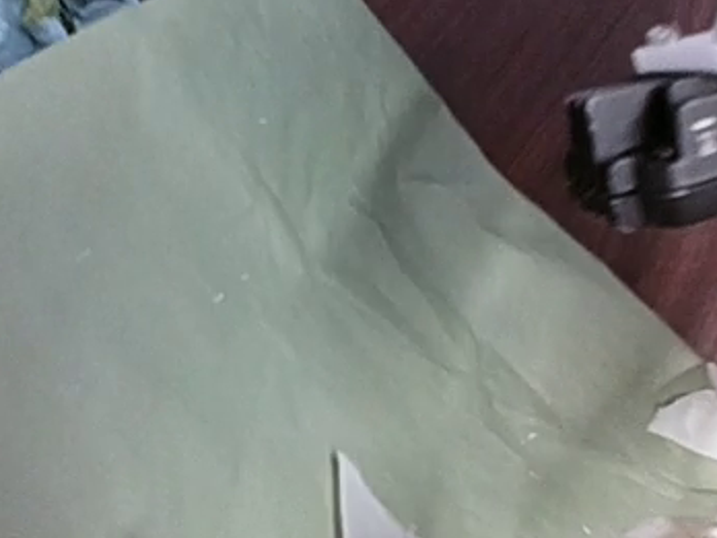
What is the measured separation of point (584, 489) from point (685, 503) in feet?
0.13

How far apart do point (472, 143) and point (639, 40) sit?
0.12 metres

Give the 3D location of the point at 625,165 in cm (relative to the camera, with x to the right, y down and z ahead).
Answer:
(4.6, -1.8, 11.2)

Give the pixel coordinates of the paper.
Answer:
(196, 355)

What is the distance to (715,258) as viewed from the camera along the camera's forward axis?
0.918 ft

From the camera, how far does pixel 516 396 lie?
24.5 centimetres

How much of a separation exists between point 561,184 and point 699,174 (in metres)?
0.21

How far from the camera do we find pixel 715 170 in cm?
10.3

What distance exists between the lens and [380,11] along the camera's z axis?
0.36 m

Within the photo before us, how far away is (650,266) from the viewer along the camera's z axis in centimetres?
28.2

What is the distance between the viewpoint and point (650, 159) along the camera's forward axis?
10.8cm

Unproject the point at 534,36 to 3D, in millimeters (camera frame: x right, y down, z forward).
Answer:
(93, -124, 345)

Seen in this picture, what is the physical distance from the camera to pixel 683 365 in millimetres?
244

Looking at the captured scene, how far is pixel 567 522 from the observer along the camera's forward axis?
224 millimetres
